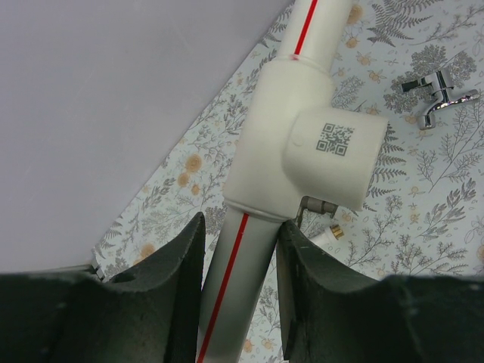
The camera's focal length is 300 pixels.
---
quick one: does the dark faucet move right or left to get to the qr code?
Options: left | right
left
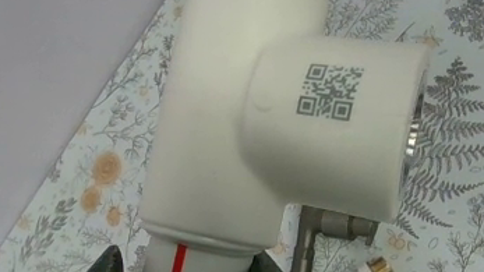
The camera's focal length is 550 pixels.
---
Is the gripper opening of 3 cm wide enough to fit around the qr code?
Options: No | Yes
Yes
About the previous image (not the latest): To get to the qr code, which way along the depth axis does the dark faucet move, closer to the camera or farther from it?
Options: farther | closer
closer
